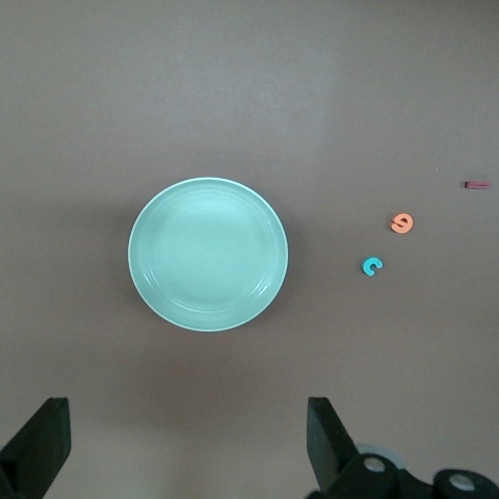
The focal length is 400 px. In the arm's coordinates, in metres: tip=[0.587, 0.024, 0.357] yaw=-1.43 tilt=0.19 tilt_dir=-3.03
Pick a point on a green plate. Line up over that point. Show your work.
Green plate: pixel (208, 246)
Going straight down, the gripper lands at: (208, 224)
Offset right in the picture ~ -0.001 m
Offset up in the picture ~ -0.029 m
Picture right, in the arm's axes = (cos(yaw), sin(yaw)) = (cos(-1.43), sin(-1.43)) = (0.140, -0.990)
Picture up, in the arm's axes = (-sin(yaw), cos(yaw)) = (0.990, 0.140)
Move = offset right * picture right + offset up * picture up = -0.001 * (0.140, -0.990) + (-0.029) * (0.990, 0.140) = (-0.029, -0.003) m
Goal = tip + move = (0.587, 0.024) + (-0.029, -0.003) = (0.558, 0.021) m
Distance to move = sqrt((-0.029)**2 + (-0.003)**2) = 0.029 m
Lined up to begin with (within 0.02 m)? 0.029 >= 0.02, so no
